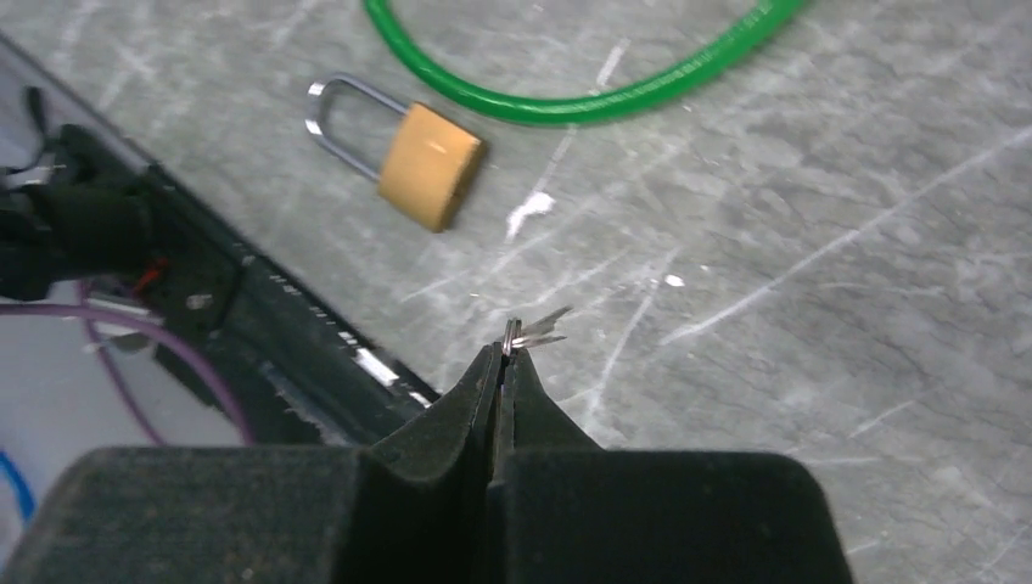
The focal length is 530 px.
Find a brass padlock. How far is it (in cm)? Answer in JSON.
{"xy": [427, 169], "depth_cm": 28.1}
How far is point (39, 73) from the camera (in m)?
0.41
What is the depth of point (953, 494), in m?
0.23
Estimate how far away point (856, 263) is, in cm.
23.1
